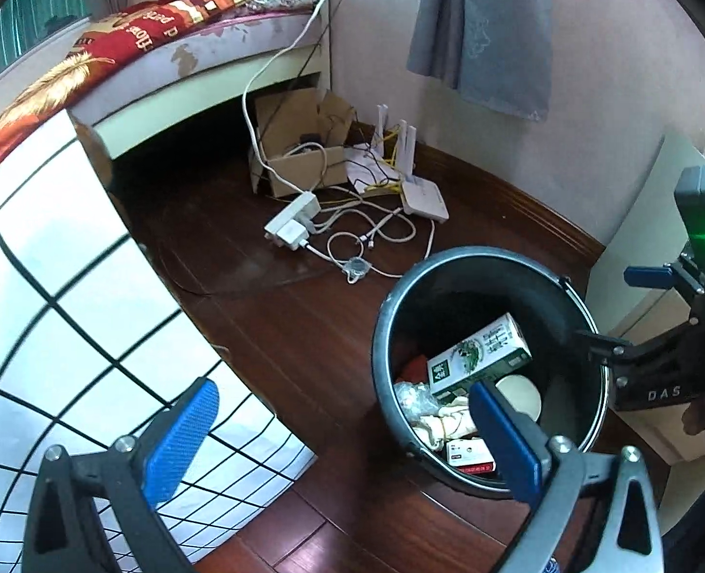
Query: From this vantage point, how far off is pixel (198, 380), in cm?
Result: 9.6
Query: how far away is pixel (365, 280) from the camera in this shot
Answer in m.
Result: 0.570
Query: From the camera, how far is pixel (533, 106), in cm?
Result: 37.4
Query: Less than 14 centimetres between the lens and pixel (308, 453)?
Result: no
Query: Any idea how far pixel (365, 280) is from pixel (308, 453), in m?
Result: 0.363
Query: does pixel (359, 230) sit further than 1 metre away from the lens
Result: no
